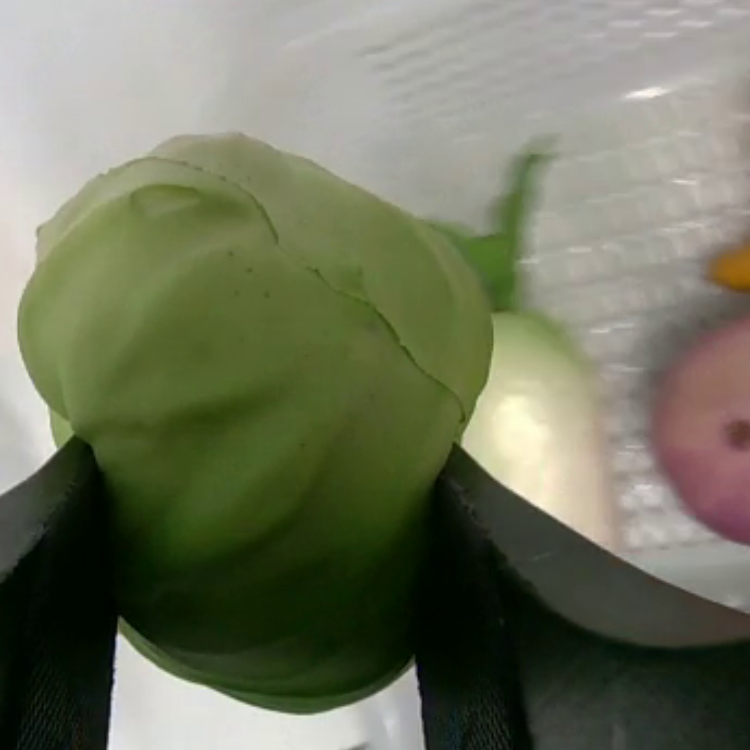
[request] 4 centimeters of clearance, enough for the green round fruit at (266, 398)?
[reply] No.
